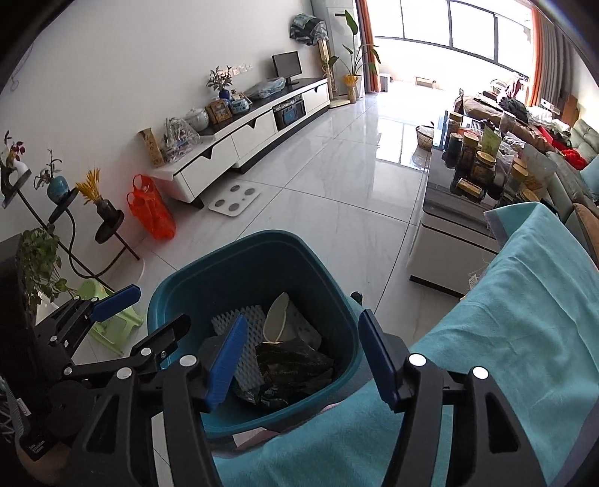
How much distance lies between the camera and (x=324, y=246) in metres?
1.102

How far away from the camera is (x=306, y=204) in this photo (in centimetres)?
130.8

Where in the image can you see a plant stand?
(64, 205)

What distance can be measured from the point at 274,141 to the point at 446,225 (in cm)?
164.1

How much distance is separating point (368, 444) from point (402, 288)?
89.4 centimetres

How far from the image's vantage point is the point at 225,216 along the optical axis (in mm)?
1337

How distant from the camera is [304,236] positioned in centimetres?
116.2

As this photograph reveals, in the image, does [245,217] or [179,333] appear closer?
[179,333]

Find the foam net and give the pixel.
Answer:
[246,322]

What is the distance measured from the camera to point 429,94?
2710mm

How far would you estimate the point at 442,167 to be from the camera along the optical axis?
75.9cm

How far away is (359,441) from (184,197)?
1.512 meters

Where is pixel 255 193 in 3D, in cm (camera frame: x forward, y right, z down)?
(143.8, -29.7, -43.5)

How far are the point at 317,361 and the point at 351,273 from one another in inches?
29.99

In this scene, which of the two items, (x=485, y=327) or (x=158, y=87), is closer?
(x=485, y=327)

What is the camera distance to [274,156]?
1733 mm

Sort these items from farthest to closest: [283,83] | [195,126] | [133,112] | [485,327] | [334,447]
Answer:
1. [283,83]
2. [195,126]
3. [133,112]
4. [485,327]
5. [334,447]

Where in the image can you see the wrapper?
(292, 363)

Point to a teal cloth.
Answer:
(505, 319)

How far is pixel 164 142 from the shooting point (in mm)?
1187

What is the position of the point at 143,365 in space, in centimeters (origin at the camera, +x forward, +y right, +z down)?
(7.9, -7.2, 4.8)
